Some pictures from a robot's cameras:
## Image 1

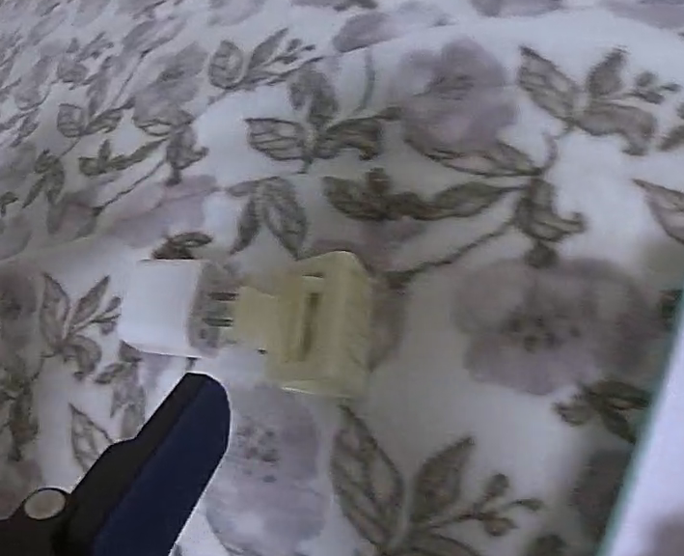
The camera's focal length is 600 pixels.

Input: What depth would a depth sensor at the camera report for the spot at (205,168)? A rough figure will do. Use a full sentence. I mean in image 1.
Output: Relative to the camera, the spot at (205,168) sits at a depth of 0.32 m.
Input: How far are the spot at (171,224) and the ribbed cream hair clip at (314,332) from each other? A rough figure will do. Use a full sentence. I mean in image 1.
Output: Going straight from the spot at (171,224) to the ribbed cream hair clip at (314,332) covers 0.13 m.
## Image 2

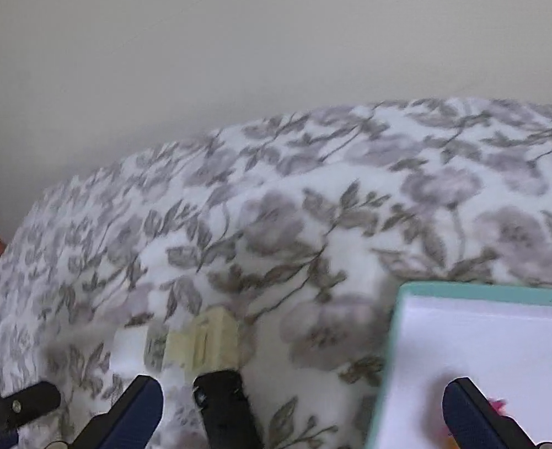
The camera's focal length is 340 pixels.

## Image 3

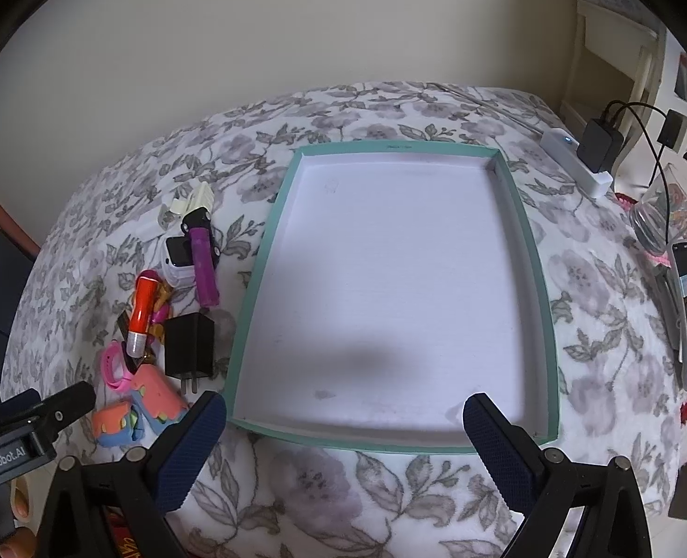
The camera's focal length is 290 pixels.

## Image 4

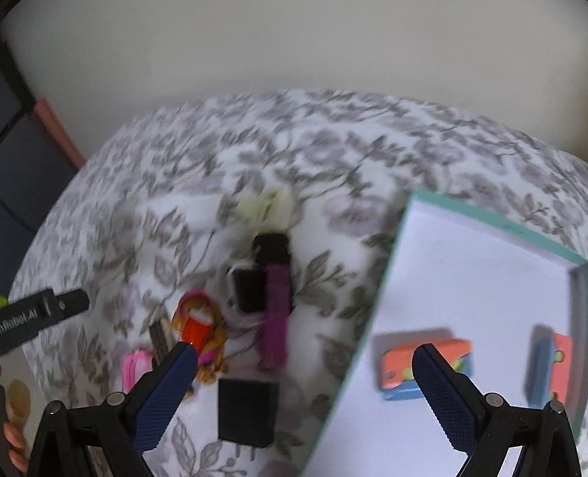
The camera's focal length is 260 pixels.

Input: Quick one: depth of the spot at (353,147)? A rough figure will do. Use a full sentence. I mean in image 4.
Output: The camera sees the spot at (353,147) at a depth of 0.32 m.
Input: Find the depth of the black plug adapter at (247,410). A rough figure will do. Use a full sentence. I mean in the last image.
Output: The black plug adapter at (247,410) is at a depth of 0.15 m.
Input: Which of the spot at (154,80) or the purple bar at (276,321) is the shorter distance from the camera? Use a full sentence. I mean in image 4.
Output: Comparing how far the spot at (154,80) and the purple bar at (276,321) are from the camera, the nearer is the purple bar at (276,321).
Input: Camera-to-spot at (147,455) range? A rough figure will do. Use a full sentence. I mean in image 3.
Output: The distance from the camera to the spot at (147,455) is 0.06 m.
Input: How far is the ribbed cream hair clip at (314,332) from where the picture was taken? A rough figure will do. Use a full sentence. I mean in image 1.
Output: The distance between the lens and the ribbed cream hair clip at (314,332) is 0.22 m.
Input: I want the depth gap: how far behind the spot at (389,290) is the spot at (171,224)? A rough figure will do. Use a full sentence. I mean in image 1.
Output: The spot at (171,224) sits deeper in the scene than the spot at (389,290), by 0.06 m.
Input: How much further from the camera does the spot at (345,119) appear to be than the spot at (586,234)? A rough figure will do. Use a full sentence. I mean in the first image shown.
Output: The range offset of the spot at (345,119) beyond the spot at (586,234) is 0.07 m.
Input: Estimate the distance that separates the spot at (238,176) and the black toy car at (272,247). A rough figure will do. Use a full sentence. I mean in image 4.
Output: In the real scene, the spot at (238,176) and the black toy car at (272,247) are separated by 0.14 m, point to point.
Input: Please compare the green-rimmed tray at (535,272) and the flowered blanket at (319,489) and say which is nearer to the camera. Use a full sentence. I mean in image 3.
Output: Of the flowered blanket at (319,489) and the green-rimmed tray at (535,272), the one nearer the lens is the flowered blanket.
